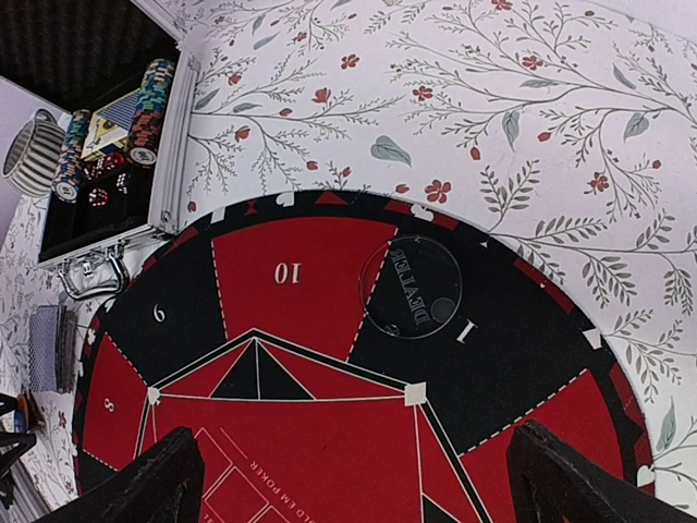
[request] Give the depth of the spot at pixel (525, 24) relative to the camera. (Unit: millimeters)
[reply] 239mm or so.
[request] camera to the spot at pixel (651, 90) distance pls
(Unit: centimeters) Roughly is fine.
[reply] Somewhere near 19cm.
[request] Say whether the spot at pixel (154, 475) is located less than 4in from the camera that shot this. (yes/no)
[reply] yes
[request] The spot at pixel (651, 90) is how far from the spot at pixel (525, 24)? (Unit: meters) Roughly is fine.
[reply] Somewhere around 0.11m.
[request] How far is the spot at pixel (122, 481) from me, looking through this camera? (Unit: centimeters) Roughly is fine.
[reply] It's 6cm away.
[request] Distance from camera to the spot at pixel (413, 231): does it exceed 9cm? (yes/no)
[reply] yes
